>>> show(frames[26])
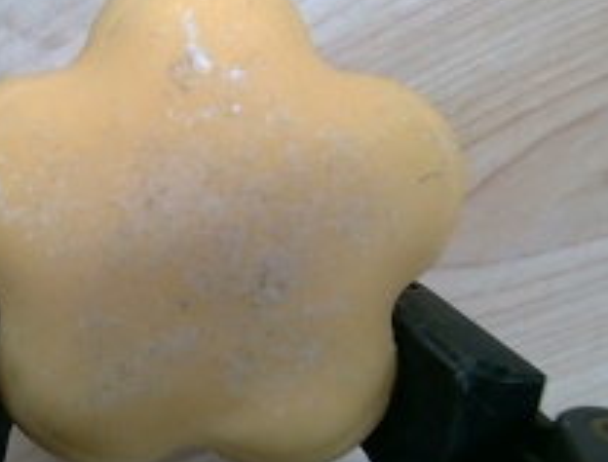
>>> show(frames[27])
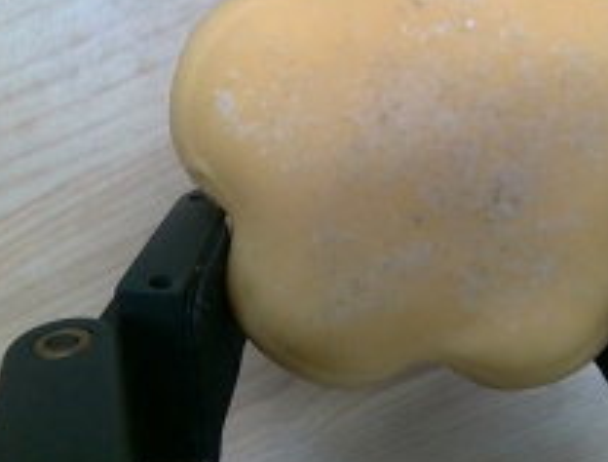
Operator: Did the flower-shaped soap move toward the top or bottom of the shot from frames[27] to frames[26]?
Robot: bottom
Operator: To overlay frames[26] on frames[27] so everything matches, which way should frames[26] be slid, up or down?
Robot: up
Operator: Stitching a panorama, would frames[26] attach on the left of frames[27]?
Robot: no
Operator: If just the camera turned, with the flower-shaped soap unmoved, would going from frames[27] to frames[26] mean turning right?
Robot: yes
